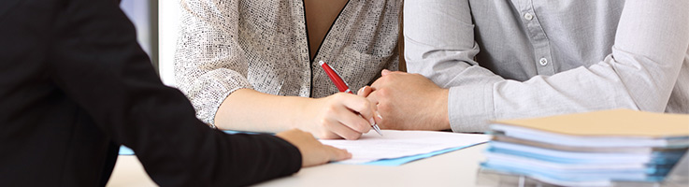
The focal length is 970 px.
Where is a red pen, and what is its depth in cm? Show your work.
Location: (341, 85)
Edge pixels: (321, 61), (381, 135)
Size in the image = sqrt((381 - 321)^2 + (135 - 61)^2) = 95 px
True size ≈ 14.8 cm
Depth = focal length * true size / size in the image = 970 * 14.8 / 95 = 151.1 cm
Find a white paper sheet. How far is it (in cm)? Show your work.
Location: (403, 143)
Edge pixels: (321, 141), (489, 137)
Size in the image = sqrt((489 - 321)^2 + (141 - 137)^2) = 168 px
True size ≈ 21.6 cm
Depth = focal length * true size / size in the image = 970 * 21.6 / 168 = 124.7 cm
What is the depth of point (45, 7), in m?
0.912
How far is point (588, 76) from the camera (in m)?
1.380
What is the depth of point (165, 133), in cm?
92.5
